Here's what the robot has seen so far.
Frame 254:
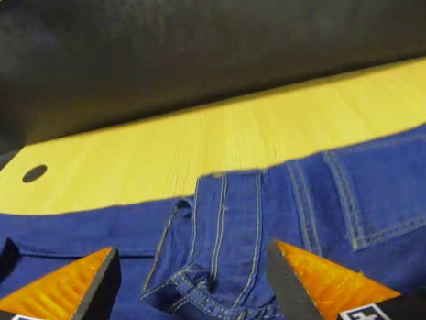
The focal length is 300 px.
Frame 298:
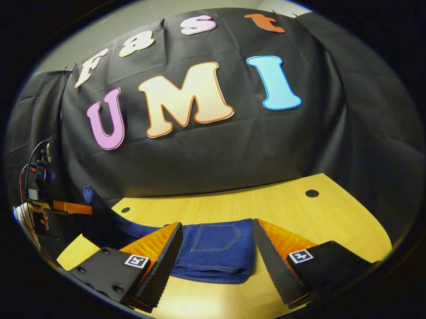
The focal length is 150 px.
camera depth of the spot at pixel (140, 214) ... 561 millimeters
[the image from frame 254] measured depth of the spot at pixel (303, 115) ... 446 millimeters
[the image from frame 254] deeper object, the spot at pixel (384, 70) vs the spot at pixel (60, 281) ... the spot at pixel (384, 70)
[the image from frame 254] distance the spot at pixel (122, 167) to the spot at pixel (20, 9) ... 346 millimeters
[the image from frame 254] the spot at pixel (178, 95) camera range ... 478 millimeters
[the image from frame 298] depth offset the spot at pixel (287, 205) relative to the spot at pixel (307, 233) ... 152 millimeters
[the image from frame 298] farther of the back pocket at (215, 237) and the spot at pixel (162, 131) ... the spot at pixel (162, 131)
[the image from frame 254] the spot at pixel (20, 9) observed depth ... 335 millimeters
